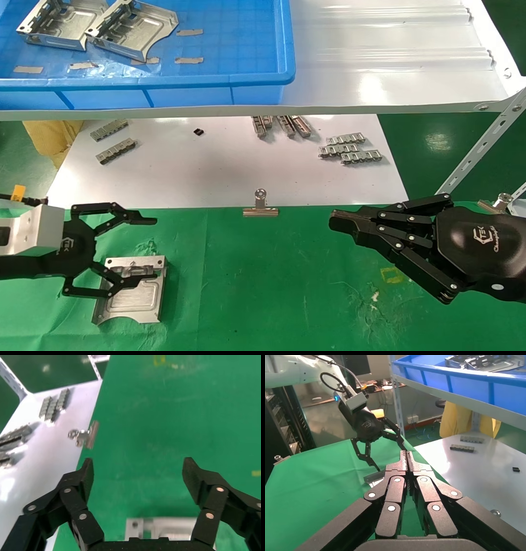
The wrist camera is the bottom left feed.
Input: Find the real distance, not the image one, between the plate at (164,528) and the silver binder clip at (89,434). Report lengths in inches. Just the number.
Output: 9.8
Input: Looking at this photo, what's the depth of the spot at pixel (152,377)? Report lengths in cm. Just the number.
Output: 45.2
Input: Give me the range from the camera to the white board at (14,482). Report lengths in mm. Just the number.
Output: 499
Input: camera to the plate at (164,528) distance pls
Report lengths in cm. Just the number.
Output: 25.9
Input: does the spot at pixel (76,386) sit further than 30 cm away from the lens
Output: yes
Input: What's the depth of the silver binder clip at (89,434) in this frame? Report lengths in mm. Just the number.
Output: 397
